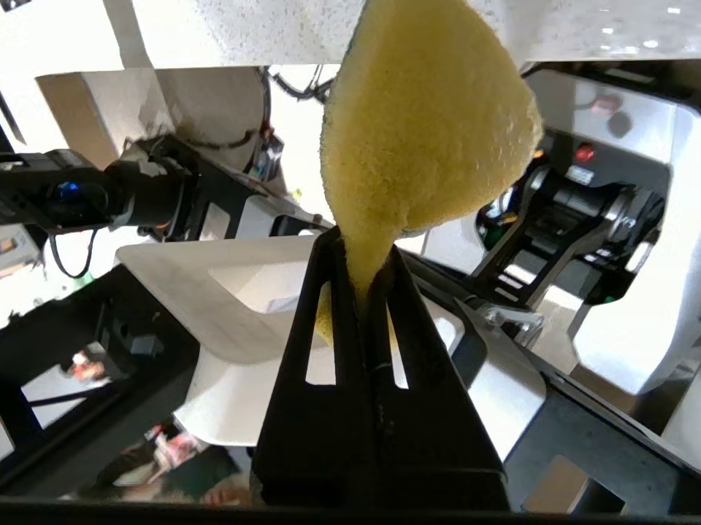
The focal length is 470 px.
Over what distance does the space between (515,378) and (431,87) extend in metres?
0.326

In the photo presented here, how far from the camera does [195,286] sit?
296 mm

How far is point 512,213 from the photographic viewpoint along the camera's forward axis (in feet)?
3.335

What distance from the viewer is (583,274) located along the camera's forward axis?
41.02 inches

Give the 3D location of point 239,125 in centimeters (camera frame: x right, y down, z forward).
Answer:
(-46.6, -57.4, 193.5)

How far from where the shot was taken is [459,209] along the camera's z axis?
113 millimetres

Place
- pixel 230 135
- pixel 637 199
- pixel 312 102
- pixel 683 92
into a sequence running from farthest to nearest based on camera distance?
pixel 230 135, pixel 312 102, pixel 637 199, pixel 683 92

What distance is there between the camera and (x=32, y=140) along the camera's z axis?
1.149m

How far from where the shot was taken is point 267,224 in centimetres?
51.9

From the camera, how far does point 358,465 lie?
7.1 centimetres

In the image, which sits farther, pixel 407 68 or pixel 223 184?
pixel 223 184

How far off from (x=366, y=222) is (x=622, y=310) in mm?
988

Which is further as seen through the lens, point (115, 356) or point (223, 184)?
point (223, 184)

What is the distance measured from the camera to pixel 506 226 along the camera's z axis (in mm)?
1030

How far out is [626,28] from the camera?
0.208 meters

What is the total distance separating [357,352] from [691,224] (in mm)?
888

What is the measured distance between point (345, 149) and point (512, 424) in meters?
0.347

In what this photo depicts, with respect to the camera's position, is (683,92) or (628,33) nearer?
(628,33)

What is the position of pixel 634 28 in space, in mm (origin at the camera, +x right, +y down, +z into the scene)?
(118, -98, 206)

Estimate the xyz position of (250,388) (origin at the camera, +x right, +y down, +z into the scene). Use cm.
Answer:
(-5.5, 6.9, 25.3)

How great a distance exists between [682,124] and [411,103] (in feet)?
2.638

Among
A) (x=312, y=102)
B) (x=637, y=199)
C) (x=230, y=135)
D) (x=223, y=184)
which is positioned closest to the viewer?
(x=223, y=184)

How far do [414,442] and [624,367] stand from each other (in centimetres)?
108.3
